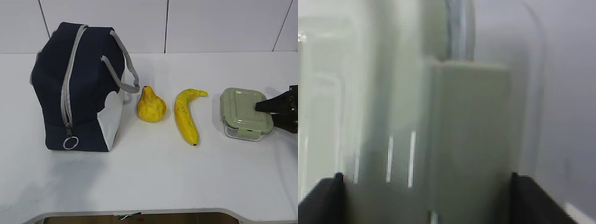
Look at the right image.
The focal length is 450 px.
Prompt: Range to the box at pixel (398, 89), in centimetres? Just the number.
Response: 9.5

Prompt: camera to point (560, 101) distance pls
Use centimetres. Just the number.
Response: 13.6

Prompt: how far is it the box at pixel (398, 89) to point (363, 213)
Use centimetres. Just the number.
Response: 3.1

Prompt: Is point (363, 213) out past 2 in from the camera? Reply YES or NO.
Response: YES.

